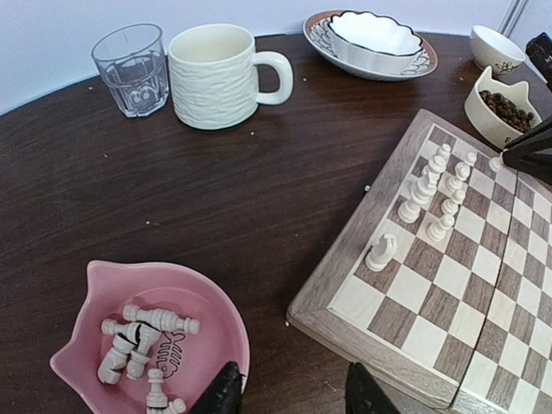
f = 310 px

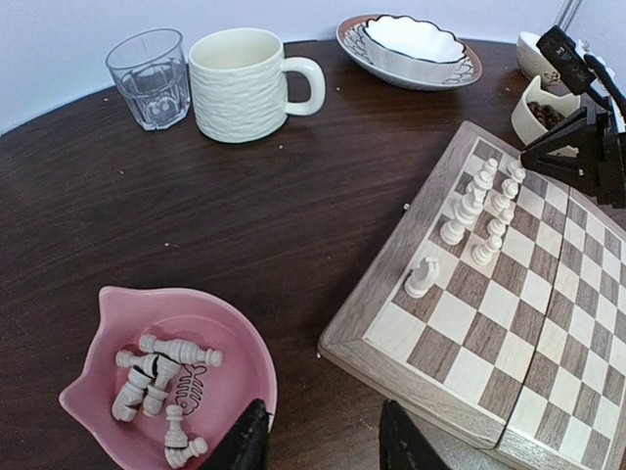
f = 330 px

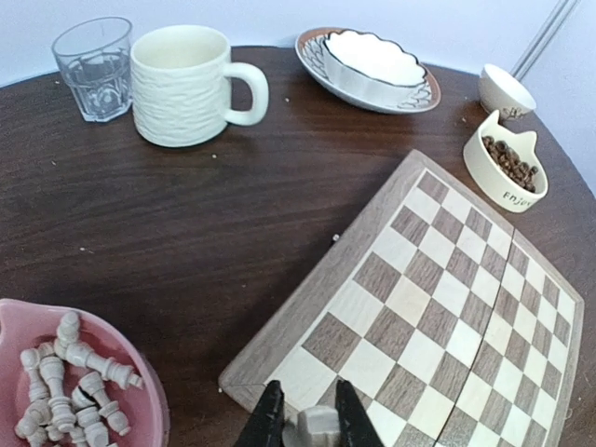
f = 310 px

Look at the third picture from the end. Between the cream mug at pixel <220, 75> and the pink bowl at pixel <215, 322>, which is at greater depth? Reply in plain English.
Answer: Farther: the cream mug
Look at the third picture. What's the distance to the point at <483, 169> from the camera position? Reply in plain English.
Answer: Depth: 335 millimeters.
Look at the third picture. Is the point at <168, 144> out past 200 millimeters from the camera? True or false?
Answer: True.
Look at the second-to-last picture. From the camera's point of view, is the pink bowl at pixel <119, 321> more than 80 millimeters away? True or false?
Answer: True.
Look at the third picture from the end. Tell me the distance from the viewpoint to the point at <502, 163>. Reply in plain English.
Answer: Around 267 millimeters.
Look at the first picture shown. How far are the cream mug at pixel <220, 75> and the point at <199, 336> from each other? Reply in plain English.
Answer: Close to 228 millimeters.
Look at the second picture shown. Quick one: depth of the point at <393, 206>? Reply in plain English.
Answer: 290 millimeters.
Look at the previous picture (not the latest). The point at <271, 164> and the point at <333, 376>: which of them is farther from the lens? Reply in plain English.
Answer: The point at <271, 164> lies farther out.
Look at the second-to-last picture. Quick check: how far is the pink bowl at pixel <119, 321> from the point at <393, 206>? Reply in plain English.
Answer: Just about 239 millimeters.
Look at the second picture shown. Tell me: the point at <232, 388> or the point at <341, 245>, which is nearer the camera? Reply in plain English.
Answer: The point at <232, 388>, I think.
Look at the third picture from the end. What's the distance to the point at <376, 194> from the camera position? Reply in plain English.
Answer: Somewhere near 262 millimeters.
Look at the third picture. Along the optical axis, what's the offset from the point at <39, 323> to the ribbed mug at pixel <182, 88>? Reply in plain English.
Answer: 76 millimeters.
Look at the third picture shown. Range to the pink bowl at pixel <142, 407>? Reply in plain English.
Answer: 151 millimeters, roughly.
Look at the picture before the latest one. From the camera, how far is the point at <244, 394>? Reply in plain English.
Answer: It's about 194 millimeters away.
